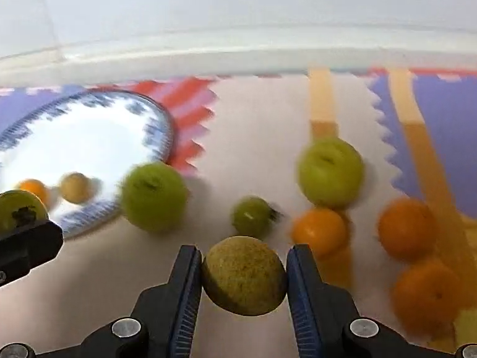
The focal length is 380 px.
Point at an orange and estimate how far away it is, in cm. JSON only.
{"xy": [425, 296], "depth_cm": 17.7}
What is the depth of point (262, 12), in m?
0.38
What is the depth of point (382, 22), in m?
0.37
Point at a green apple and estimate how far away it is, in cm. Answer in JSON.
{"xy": [332, 167], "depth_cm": 24.9}
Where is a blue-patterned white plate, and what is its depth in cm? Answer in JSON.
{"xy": [99, 134], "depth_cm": 37.4}
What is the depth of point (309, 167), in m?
0.26
